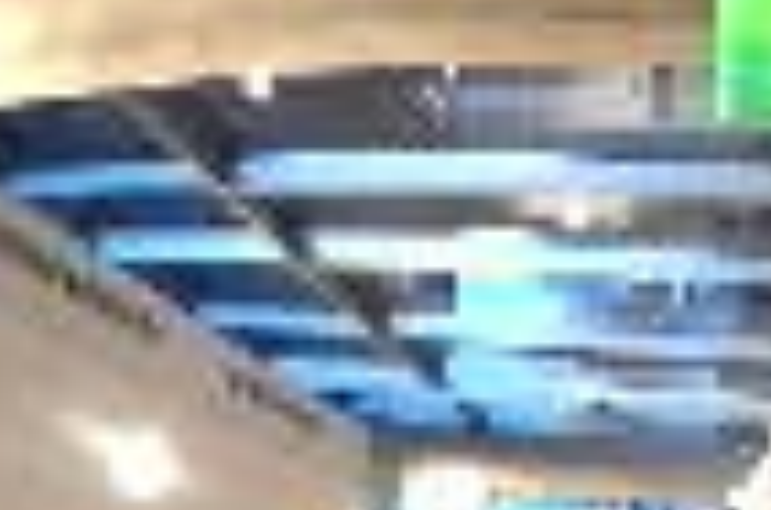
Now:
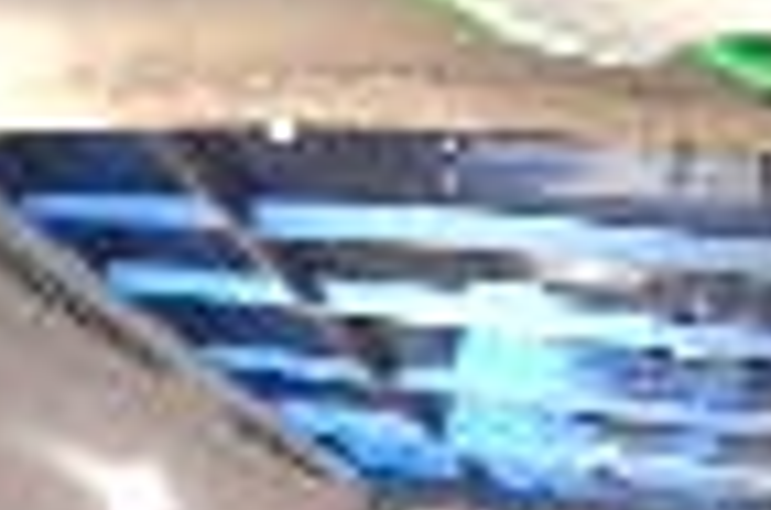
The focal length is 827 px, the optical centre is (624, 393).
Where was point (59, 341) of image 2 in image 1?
[56, 317]
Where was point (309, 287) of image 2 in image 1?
[299, 244]
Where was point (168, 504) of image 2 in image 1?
[173, 469]
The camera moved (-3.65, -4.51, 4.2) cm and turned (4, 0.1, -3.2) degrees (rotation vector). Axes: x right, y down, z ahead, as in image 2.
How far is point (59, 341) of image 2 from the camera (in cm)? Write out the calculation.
Match in image 1: (56, 317)
Lens distortion: too large to triangulate
Depth by eye: about 370.3 cm
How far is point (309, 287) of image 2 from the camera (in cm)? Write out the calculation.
Match in image 1: (299, 244)
Lens distortion: too large to triangulate
Depth by eye: about 405.8 cm
